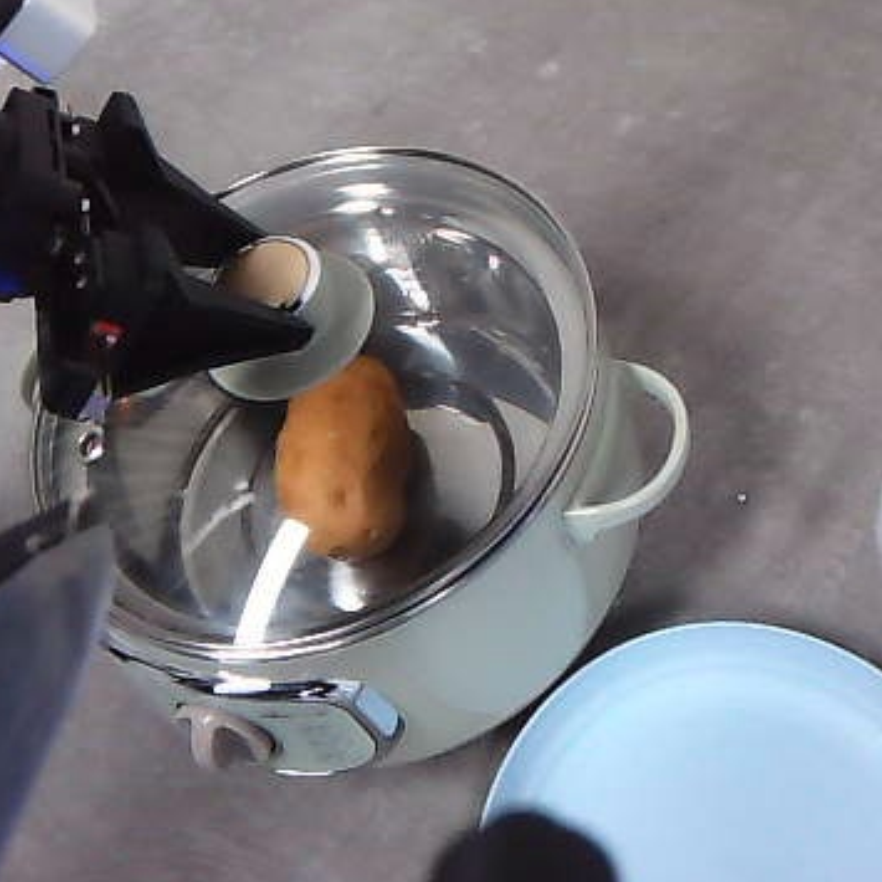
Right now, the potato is 0.35 metres from the gripper tips.
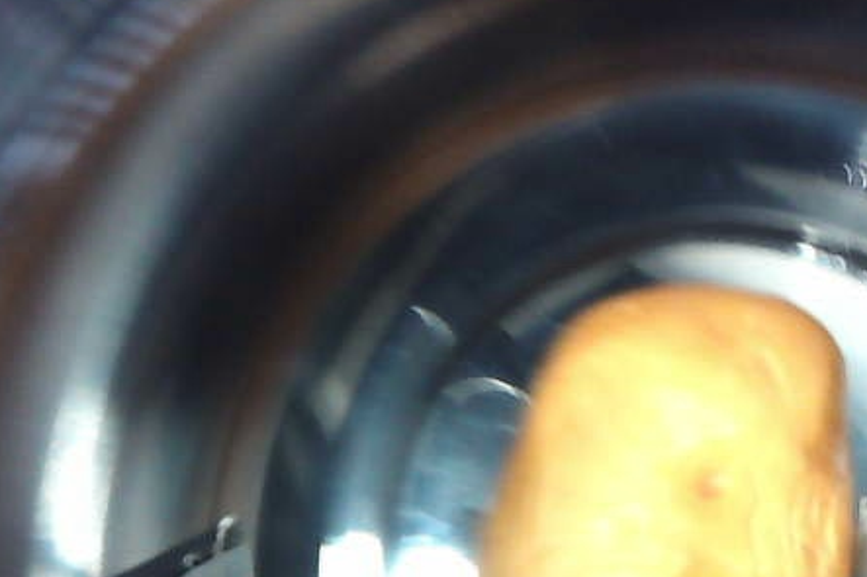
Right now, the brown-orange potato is 0.03 metres from the gripper tips.
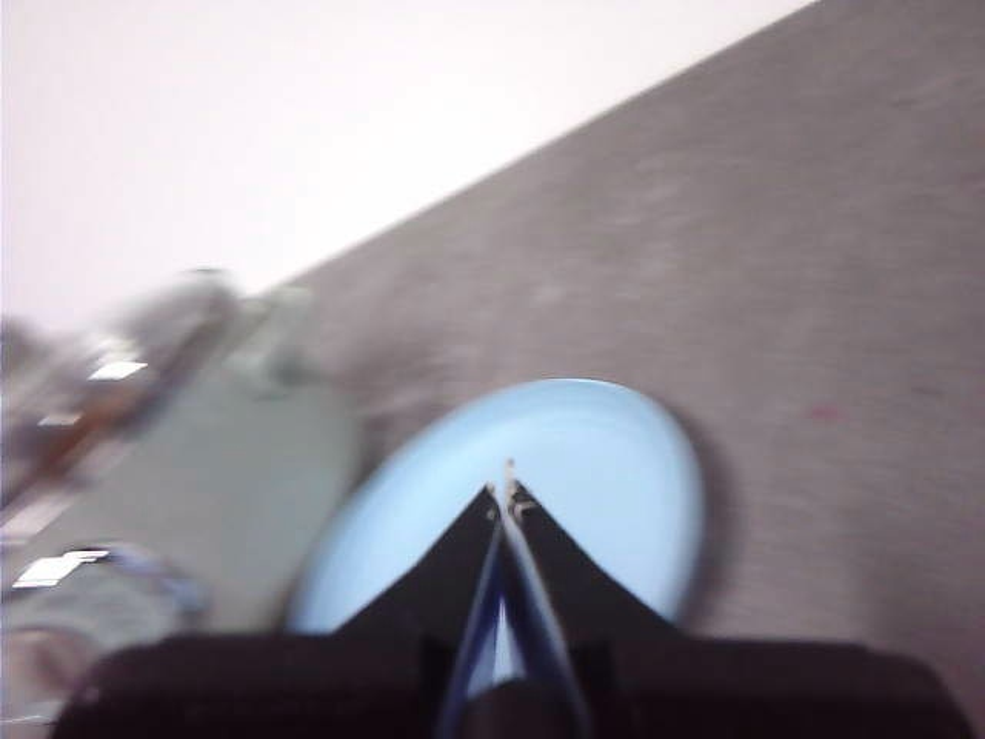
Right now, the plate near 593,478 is 0.19 metres from the gripper tips.
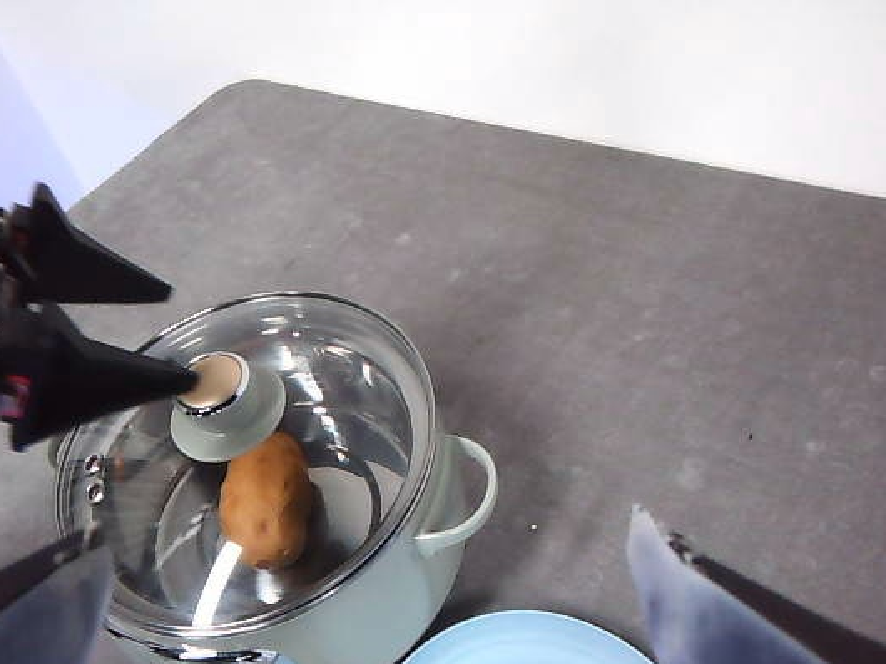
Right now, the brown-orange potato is 0.35 metres from the gripper tips.
